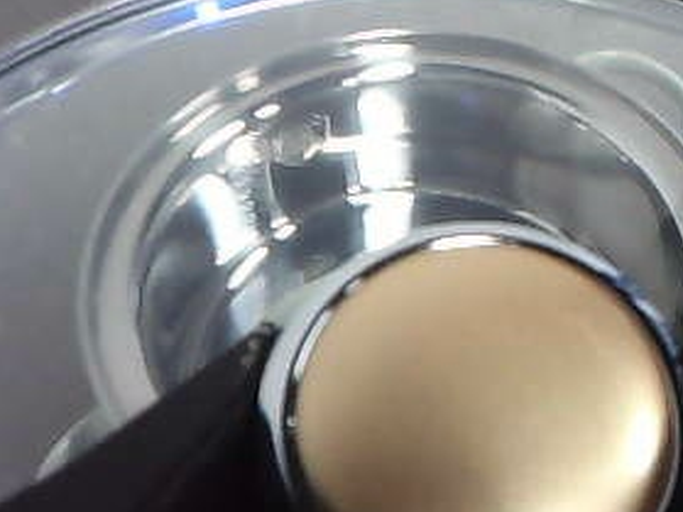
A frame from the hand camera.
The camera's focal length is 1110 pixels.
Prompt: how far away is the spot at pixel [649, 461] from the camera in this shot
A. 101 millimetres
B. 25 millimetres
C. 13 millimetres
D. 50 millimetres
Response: A

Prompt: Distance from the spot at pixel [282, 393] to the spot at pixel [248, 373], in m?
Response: 0.013 metres

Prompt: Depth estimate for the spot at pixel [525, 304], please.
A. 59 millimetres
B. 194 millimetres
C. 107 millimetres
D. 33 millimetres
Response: C

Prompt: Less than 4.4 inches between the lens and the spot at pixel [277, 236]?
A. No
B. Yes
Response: A

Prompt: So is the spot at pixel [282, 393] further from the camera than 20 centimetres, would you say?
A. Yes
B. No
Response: B

